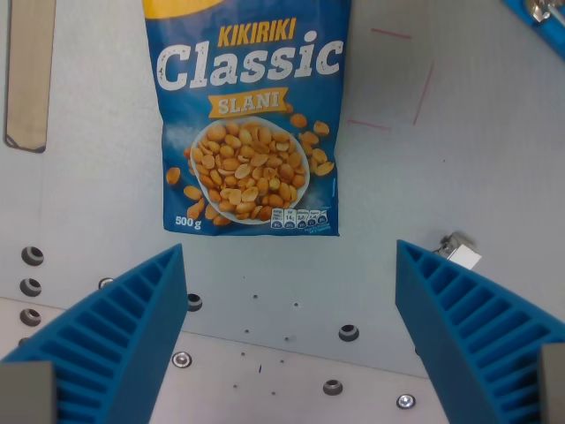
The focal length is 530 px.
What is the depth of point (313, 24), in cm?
28.9
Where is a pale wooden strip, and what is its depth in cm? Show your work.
Pixel: (26, 71)
Edge pixels: (7, 74), (50, 76)
Apparent size = sqrt((50 - 7)^2 + (76 - 74)^2) = 43 px
Real size ≈ 2.5 cm
Distance from the camera = focal length * real size / apparent size = 530 * 2.5 / 43 = 30.8 cm
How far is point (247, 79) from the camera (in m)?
0.301
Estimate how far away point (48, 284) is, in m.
0.369
